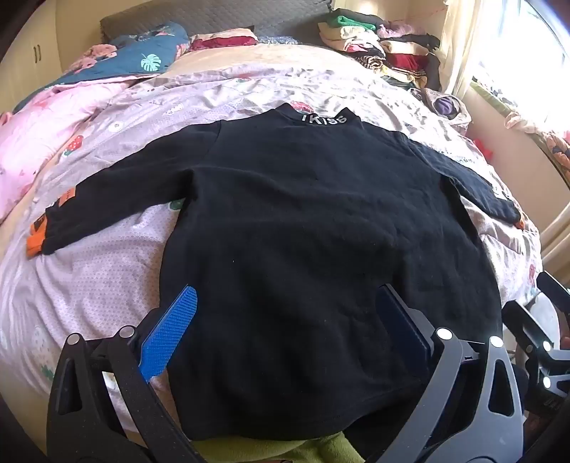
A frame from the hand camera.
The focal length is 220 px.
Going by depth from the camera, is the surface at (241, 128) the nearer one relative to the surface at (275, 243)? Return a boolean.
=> false
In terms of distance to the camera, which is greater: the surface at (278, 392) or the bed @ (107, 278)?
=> bed @ (107, 278)
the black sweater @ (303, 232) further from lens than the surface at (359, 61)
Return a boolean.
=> false
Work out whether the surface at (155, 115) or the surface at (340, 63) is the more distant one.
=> surface at (340, 63)
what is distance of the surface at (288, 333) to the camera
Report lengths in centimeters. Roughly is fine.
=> 16
